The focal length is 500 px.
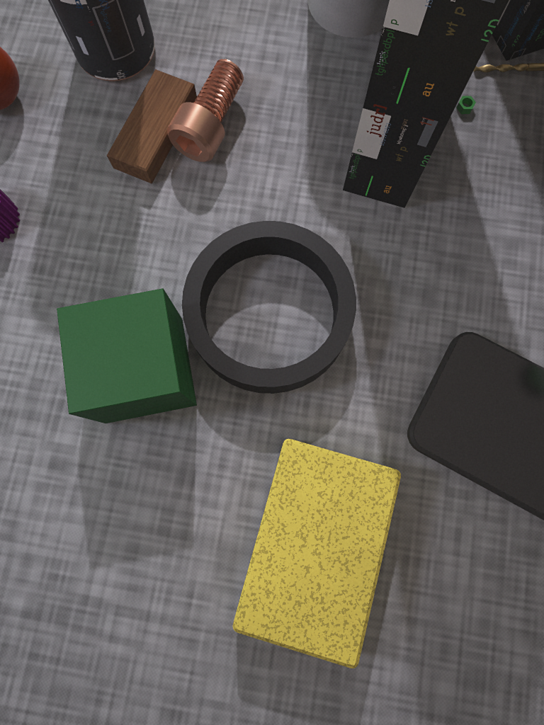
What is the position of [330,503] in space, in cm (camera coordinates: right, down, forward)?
(2.9, 7.0, 24.8)

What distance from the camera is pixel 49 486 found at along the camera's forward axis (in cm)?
27.6

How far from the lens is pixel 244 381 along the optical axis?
0.863ft

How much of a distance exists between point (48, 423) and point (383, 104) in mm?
243

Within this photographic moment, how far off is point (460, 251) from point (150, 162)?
7.70 inches

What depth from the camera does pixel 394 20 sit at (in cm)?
19.2

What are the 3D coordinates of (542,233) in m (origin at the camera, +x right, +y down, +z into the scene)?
(0.167, -0.079, 0.306)

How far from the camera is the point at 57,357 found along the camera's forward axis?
0.291 m

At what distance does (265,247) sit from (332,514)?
0.507 ft

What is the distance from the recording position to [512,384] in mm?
278

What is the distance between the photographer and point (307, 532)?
245 mm

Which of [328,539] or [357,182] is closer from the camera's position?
[328,539]

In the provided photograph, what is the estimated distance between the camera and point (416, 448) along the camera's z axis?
0.899 ft

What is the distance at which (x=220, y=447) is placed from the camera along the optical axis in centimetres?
28.0

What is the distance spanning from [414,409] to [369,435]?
0.030m

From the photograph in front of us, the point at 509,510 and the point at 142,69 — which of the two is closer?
the point at 509,510
